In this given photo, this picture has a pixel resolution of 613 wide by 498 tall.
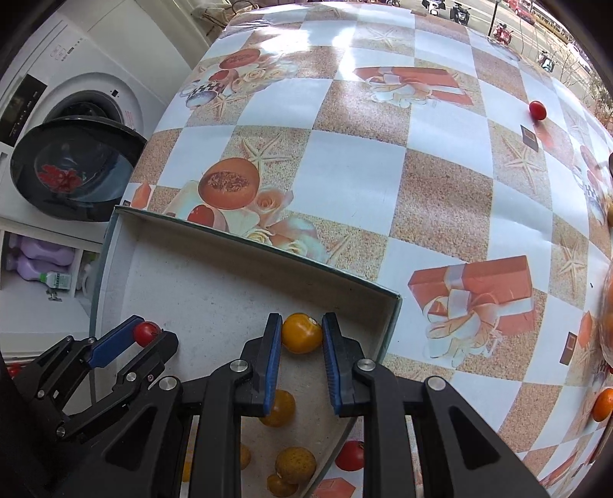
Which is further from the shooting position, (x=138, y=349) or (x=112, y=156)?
(x=112, y=156)

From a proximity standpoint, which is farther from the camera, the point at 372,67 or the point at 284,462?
the point at 372,67

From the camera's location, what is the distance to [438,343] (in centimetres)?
11.3

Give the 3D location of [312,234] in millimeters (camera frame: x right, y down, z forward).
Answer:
(7, -16, 139)

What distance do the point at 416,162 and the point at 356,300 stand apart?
0.096 metres

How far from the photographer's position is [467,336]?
10.9cm

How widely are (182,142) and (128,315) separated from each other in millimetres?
165

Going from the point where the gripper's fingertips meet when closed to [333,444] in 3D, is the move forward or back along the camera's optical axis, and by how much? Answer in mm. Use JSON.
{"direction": "back", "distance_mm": 28}

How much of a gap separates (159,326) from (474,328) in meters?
0.219

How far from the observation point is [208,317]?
0.474 ft

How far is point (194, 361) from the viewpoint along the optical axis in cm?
14.3

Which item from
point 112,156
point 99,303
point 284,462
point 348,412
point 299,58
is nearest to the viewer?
point 348,412

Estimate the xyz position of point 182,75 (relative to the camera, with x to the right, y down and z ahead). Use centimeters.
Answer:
(-56.1, -88.6, 75.3)

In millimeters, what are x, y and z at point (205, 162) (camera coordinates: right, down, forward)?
(-77, -81, 168)

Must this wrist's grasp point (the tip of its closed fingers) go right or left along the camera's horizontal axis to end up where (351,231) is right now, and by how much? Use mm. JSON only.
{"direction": "right", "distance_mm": 29}

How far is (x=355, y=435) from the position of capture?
113 mm

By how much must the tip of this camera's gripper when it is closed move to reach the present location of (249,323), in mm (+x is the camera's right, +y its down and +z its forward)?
(-32, 1, 8)

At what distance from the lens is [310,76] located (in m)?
0.158

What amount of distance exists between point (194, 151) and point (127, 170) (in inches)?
23.74

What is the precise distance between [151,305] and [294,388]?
0.126m

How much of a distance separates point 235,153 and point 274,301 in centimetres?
11.4

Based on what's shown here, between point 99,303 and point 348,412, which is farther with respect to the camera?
point 99,303

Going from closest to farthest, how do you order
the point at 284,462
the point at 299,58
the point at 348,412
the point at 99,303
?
the point at 348,412 → the point at 284,462 → the point at 99,303 → the point at 299,58

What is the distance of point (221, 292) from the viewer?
5.70 inches

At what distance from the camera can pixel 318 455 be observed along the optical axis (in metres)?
0.116

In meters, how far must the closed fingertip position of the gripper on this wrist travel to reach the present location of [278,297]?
0.022

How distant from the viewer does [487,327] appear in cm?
10.6
